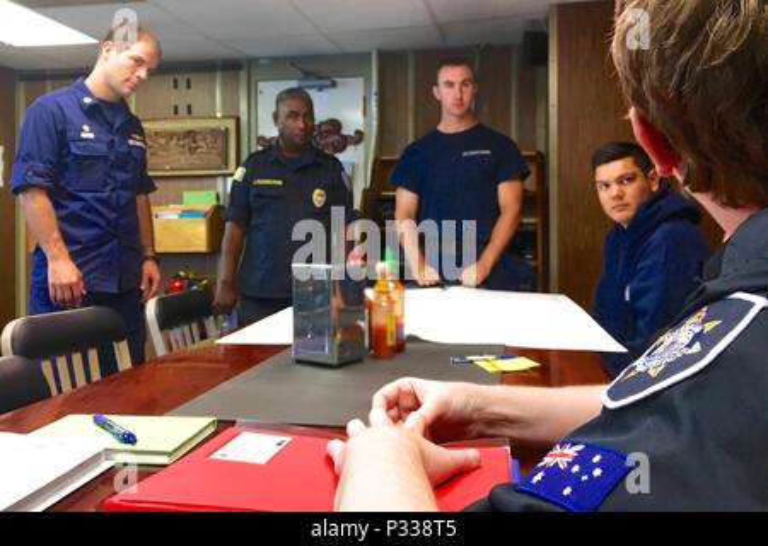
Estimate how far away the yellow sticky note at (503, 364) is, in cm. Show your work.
Opposite edges: (479, 367), (538, 362)
Actual size parallel to the image plane ≈ 12.2 cm
Apparent size = √((538 − 479)² + (367 − 362)²) = 59 px
Focal length ≈ 630 px
Distance = focal length × actual size ÷ apparent size = 630 × 12.2 ÷ 59 = 130.3 cm
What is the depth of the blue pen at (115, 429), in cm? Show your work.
Opposite edges: (92, 417), (136, 443)
Actual size parallel to the image plane ≈ 6.6 cm
Apparent size = √((136 − 92)² + (443 − 417)²) = 51 px
Distance = focal length × actual size ÷ apparent size = 630 × 6.6 ÷ 51 = 81.5 cm
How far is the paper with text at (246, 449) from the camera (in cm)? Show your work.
Opposite edges: (209, 457), (292, 438)
Actual size parallel to the image plane ≈ 10.1 cm
Apparent size = √((292 − 209)² + (457 − 438)²) = 85 px
Distance = focal length × actual size ÷ apparent size = 630 × 10.1 ÷ 85 = 74.9 cm
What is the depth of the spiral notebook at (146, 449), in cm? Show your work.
Opposite edges: (33, 432), (209, 435)
Actual size parallel to the image plane ≈ 23.0 cm
Apparent size = √((209 − 33)² + (435 − 432)²) = 176 px
Distance = focal length × actual size ÷ apparent size = 630 × 23.0 ÷ 176 = 82.3 cm
